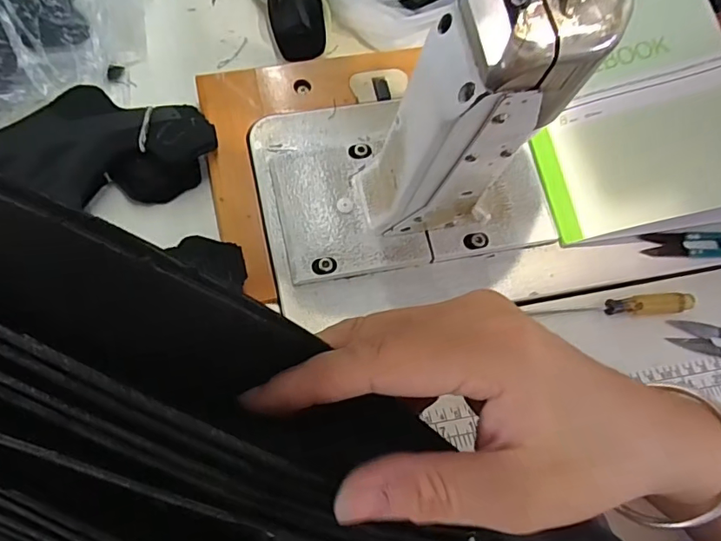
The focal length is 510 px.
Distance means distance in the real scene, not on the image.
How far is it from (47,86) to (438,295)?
335 millimetres

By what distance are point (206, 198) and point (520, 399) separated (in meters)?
0.310

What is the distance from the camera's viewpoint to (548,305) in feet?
1.291

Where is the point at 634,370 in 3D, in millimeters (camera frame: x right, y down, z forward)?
(189, 72, 374)

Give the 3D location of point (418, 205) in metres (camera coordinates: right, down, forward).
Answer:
(0.035, -0.040, 0.338)

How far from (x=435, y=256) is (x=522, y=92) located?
5.84 inches

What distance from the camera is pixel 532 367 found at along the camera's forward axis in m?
0.147

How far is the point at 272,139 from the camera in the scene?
39.4cm

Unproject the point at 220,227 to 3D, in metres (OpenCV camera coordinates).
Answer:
(-0.105, -0.030, 0.376)

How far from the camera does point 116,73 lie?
1.419 ft

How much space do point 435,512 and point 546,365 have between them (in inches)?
2.06

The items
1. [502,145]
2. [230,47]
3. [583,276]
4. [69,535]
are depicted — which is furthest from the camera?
[230,47]

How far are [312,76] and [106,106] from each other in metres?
0.160

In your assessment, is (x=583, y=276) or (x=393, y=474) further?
(x=583, y=276)

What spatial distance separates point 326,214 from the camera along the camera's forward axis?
0.373 m

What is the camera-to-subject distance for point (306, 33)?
0.443m

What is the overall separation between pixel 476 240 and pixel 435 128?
13.0 centimetres

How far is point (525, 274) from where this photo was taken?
1.279 feet

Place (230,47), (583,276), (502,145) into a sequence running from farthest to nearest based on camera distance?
(230,47) > (583,276) > (502,145)

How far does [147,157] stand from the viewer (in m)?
0.372

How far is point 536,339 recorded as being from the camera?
15.0 centimetres

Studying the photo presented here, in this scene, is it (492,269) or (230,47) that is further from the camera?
(230,47)

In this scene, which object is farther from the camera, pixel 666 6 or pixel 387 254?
pixel 666 6
